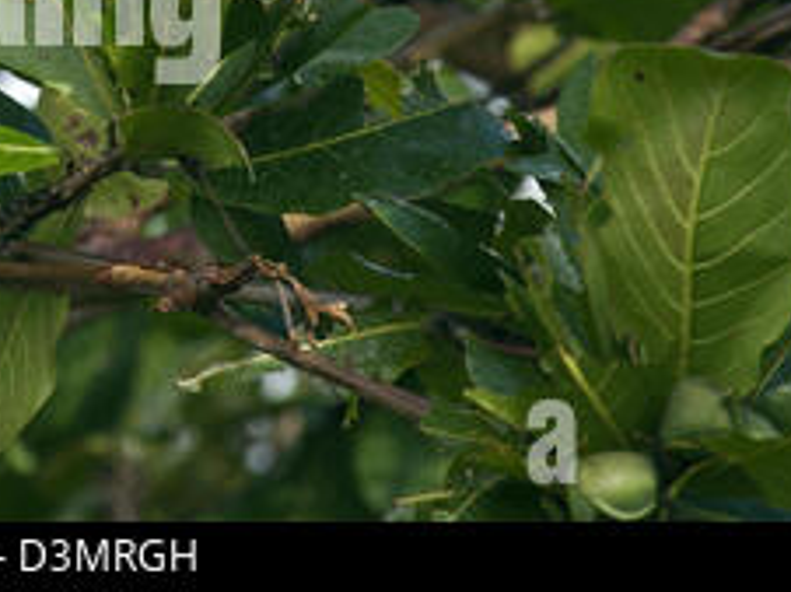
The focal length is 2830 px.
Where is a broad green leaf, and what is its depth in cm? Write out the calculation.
Position in the image: (694, 208)
Edge pixels: (684, 50), (705, 376)
Apparent size = √((705 − 684)² + (376 − 50)²) = 327 px
Physical size ≈ 12.9 cm
Depth = focal length × physical size ÷ apparent size = 2830 × 12.9 ÷ 327 = 111.6 cm
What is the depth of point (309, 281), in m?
1.31
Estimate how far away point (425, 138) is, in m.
1.23
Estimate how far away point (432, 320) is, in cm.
125.5
